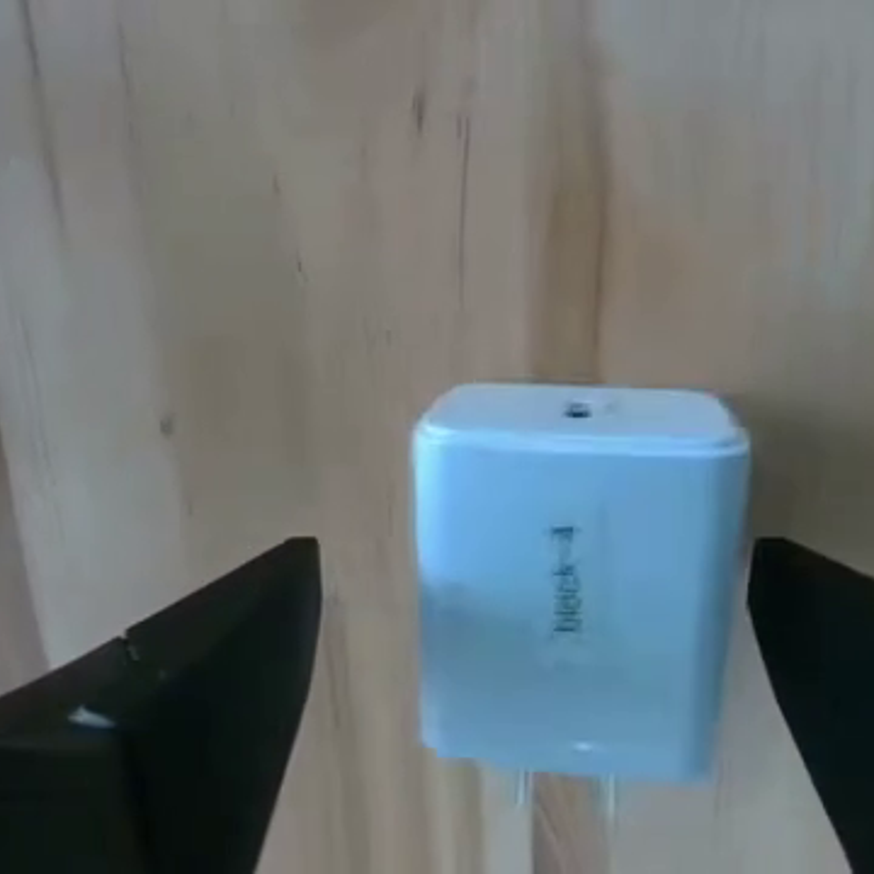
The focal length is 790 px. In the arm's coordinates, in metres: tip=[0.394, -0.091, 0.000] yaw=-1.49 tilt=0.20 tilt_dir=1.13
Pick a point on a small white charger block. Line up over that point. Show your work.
Small white charger block: pixel (581, 481)
Spot straight below the gripper: (554, 580)
Gap right in the picture ~ 0.004 m
Gap up in the picture ~ 0.020 m
Picture right, in the arm's axes = (cos(yaw), sin(yaw)) = (cos(-1.49), sin(-1.49)) = (0.081, -0.997)
Picture up, in the arm's axes = (-sin(yaw), cos(yaw)) = (0.997, 0.081)
Move = gap right * picture right + gap up * picture up = 0.004 * (0.081, -0.997) + 0.020 * (0.997, 0.081) = (0.020, -0.002) m
Goal = tip + move = (0.394, -0.091) + (0.020, -0.002) = (0.414, -0.093) m
Length of the move = sqrt(0.020**2 + (-0.002)**2) = 0.02010 m
Already lined up (within 0.02 m)? 0.02010 >= 0.02, so no
